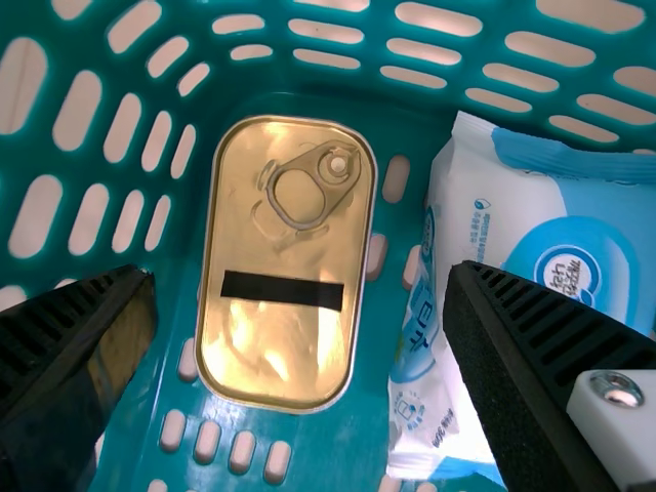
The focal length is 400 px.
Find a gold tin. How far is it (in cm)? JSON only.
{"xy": [282, 354], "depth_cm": 14.1}
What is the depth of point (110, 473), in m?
0.180
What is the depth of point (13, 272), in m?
0.103
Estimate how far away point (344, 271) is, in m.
0.139
